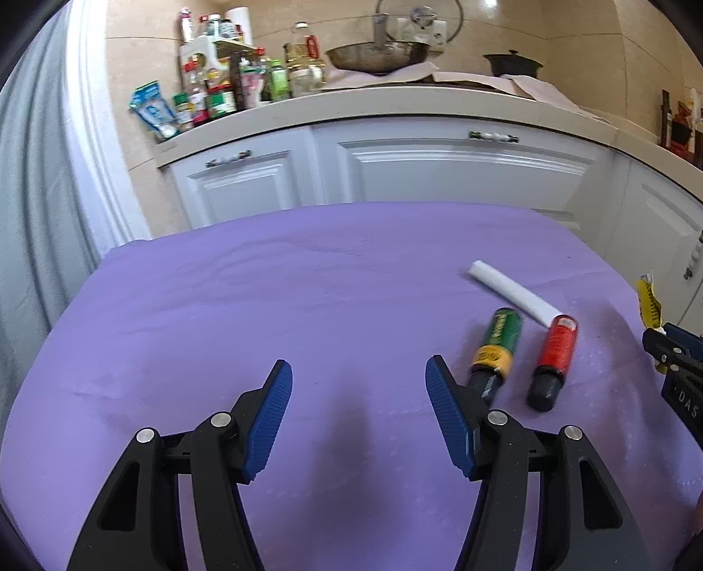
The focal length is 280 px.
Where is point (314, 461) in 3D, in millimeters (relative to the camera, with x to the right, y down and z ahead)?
(-20, 92, 123)

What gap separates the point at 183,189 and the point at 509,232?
71.6 centimetres

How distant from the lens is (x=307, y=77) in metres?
0.542

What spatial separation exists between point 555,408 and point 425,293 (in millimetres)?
134

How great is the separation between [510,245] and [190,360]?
1.054 feet

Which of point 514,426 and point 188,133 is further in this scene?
point 188,133

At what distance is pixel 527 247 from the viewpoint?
0.253 metres

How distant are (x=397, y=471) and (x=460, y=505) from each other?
0.125ft

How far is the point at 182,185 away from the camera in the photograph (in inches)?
22.96

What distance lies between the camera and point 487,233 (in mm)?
281

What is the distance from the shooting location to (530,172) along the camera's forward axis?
1.698 feet

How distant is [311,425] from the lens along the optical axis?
141 millimetres

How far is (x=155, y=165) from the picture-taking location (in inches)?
20.92

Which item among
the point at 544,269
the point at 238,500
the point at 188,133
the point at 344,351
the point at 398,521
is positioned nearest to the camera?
the point at 238,500

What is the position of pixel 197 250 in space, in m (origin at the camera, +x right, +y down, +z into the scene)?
(-0.204, -0.048, 0.323)

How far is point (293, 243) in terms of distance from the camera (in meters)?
0.304

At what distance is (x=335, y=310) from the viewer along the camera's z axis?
0.700 ft

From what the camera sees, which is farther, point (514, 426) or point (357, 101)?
point (357, 101)

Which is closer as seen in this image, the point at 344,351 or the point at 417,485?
the point at 417,485

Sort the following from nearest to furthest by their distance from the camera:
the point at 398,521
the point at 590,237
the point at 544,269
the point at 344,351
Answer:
the point at 398,521, the point at 344,351, the point at 544,269, the point at 590,237

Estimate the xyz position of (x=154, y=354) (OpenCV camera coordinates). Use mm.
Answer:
(-174, 58, 192)

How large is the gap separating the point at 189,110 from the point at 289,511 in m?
0.763

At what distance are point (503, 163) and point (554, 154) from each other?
5.81 inches
